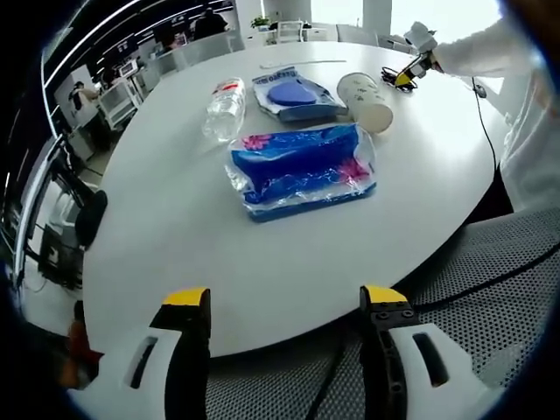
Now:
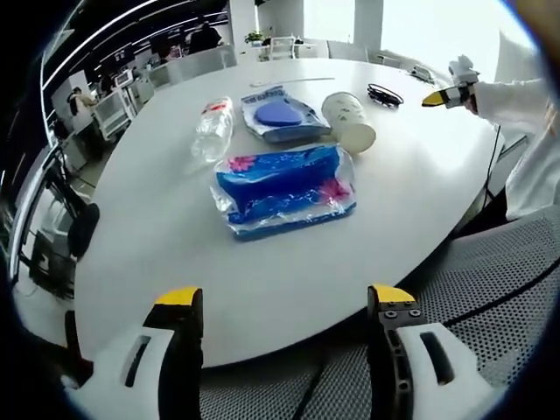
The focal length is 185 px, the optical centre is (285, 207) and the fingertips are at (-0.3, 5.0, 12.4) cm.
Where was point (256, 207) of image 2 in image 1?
[273, 186]
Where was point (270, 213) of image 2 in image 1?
[288, 193]
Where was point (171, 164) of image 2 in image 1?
[181, 145]
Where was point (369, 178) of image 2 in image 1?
[388, 159]
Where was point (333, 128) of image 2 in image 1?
[350, 108]
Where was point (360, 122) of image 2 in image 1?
[377, 102]
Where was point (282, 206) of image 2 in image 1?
[300, 184]
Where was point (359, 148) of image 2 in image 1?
[377, 128]
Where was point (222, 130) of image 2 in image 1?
[235, 109]
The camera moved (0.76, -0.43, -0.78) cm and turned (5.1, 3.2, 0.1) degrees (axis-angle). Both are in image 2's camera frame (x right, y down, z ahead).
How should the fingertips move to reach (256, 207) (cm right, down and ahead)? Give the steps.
In image 1: (273, 186)
Lens distortion: small
Corrected for the turn = (273, 186) rotated by (-5.1, -3.2, -0.1) degrees = (263, 203)
Parallax in x = 263 - 256 = 7 px, too small to triangulate
Estimated depth ≈ 17.5 cm
Right of the camera = (x - centre x) * depth / focal length = (256 - 285) * 17.5 / 185 = -2.7 cm
Down from the camera = (y - centre y) * depth / focal length = (207 - 207) * 17.5 / 185 = 0.0 cm
Offset = (right, down, depth) - fingertips = (-2.7, 0.0, 17.5) - (-0.3, 5.0, 12.4) = (-2.4, -5.0, 5.1) cm
Between the fingers? no
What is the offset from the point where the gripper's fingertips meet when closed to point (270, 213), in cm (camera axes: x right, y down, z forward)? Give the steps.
In image 1: (288, 193)
Lens distortion: small
Corrected for the turn = (288, 193) rotated by (-5.1, -3.2, -0.1) degrees = (278, 209)
Parallax in x = 278 - 270 = 8 px, too small to triangulate
Estimated depth ≈ 17.5 cm
Right of the camera = (x - centre x) * depth / focal length = (270 - 285) * 17.5 / 185 = -1.4 cm
Down from the camera = (y - centre y) * depth / focal length = (213 - 207) * 17.5 / 185 = 0.6 cm
Offset = (right, down, depth) - fingertips = (-1.4, 0.6, 17.5) - (-0.3, 5.0, 12.4) = (-1.1, -4.4, 5.1) cm
Between the fingers? no
